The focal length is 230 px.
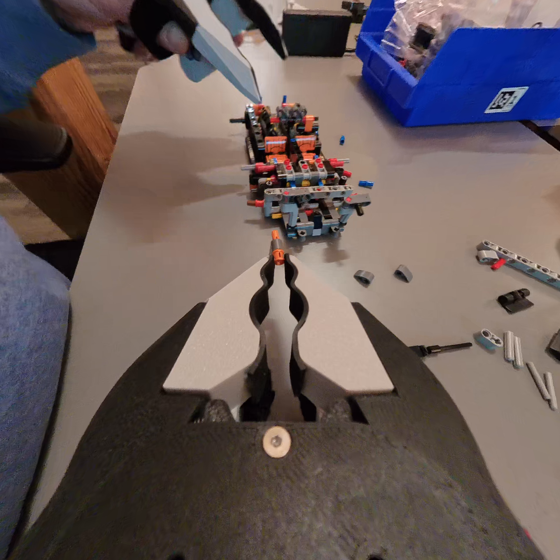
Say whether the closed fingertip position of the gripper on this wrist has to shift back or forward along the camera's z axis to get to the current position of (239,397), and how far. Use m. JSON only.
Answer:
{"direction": "back", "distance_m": 0.082}

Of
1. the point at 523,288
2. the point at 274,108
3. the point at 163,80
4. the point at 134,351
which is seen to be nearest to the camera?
the point at 134,351

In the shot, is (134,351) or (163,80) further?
(163,80)

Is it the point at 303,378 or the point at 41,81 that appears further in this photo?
the point at 41,81

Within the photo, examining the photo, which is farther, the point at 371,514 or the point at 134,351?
the point at 134,351

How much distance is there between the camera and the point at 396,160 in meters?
0.30

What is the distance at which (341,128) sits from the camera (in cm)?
33.2

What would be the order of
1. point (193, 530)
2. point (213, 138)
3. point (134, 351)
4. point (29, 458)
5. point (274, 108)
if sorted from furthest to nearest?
1. point (274, 108)
2. point (213, 138)
3. point (134, 351)
4. point (29, 458)
5. point (193, 530)

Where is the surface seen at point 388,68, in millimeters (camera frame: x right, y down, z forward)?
(151, -295, 328)

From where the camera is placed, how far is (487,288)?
0.20 m

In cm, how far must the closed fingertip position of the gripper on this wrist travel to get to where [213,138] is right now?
24.8

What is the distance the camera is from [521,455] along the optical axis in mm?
142

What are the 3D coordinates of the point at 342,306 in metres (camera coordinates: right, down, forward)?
(0.025, 0.010, 0.093)

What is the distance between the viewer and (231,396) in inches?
2.66

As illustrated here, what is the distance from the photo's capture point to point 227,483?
44mm

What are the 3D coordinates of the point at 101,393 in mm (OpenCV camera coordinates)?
(-116, 74, 152)

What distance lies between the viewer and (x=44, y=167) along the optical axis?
26.2cm

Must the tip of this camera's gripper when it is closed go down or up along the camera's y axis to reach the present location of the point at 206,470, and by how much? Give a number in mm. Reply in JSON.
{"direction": "down", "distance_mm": 51}

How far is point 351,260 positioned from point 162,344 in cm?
17.6

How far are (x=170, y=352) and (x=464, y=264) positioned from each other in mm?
251

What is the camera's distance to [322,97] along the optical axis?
0.38 meters

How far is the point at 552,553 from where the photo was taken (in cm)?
12.1

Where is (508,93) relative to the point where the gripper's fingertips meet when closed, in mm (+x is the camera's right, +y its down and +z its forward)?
(306, -235, 163)

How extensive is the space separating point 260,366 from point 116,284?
178mm

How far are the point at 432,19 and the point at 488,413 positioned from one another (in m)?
0.47

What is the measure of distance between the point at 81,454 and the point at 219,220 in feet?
0.68

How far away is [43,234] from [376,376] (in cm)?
154.6
